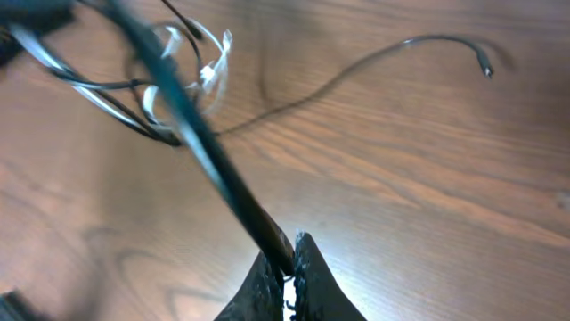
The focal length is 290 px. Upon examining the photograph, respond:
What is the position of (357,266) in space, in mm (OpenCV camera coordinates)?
(79, 112, 302)

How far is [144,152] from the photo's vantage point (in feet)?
1.516

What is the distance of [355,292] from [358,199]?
0.314ft

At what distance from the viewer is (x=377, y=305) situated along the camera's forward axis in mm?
288

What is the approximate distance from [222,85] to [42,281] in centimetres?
48.3

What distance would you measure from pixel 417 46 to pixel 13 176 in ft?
2.628

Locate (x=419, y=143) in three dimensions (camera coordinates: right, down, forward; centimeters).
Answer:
(14.2, -1.6, 29.8)

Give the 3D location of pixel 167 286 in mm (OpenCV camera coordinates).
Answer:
(-159, 177, 398)

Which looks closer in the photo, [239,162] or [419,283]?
[419,283]

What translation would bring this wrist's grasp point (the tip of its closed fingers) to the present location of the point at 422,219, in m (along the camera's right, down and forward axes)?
(0.139, 0.025, 0.190)

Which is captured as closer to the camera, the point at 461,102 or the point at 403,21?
the point at 461,102

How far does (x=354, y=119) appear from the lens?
33.0cm

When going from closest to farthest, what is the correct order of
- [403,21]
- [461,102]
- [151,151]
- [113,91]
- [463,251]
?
[463,251]
[461,102]
[403,21]
[151,151]
[113,91]

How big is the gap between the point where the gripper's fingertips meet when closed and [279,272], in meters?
0.026

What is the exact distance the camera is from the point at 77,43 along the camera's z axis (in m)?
0.605

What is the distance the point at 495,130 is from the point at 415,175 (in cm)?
8.3

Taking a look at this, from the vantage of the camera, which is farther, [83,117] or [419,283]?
[83,117]

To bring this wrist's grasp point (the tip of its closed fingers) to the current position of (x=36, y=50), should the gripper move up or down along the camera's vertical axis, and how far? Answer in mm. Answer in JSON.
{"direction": "up", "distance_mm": 111}

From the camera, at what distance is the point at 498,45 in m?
0.284

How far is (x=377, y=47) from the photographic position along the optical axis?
1.098 ft

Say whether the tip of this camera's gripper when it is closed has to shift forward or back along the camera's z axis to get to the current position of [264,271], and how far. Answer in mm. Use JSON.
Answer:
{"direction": "back", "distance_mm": 25}

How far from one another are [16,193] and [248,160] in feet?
1.836

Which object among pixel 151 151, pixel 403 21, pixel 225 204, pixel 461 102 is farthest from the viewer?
pixel 151 151

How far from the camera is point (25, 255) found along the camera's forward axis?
547 mm

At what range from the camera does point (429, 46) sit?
311mm

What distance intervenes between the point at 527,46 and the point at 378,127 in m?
0.155

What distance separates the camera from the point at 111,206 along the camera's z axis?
47.3cm
